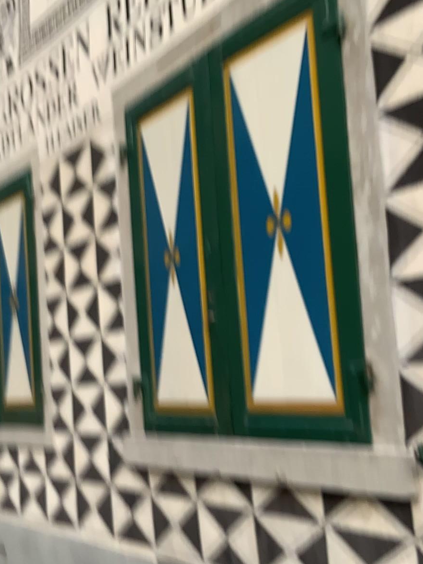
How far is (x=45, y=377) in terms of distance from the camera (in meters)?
4.52

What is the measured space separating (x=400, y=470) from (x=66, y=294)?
239 centimetres

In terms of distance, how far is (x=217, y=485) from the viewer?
3.19 metres

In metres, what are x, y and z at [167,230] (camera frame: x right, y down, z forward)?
(-0.20, -0.23, 3.50)

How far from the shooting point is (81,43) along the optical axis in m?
4.25

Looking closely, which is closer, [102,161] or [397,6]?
[397,6]

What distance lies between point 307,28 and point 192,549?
2189 mm

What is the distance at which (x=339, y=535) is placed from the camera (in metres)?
2.60

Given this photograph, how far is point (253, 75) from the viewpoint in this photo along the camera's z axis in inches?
117

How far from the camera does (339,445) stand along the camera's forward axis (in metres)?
2.59

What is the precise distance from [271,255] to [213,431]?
2.67 feet

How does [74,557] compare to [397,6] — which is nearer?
[397,6]

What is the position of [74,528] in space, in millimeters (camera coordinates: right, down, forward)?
(-765, 1371, 4254)

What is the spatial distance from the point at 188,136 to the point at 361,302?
3.96 ft

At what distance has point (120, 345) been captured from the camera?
3873mm

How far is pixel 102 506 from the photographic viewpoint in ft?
13.1

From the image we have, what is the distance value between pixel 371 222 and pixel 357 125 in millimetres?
323

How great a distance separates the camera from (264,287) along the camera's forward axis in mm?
2912

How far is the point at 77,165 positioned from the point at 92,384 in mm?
1191

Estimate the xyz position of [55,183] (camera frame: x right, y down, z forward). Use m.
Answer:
(-0.90, -0.57, 4.47)
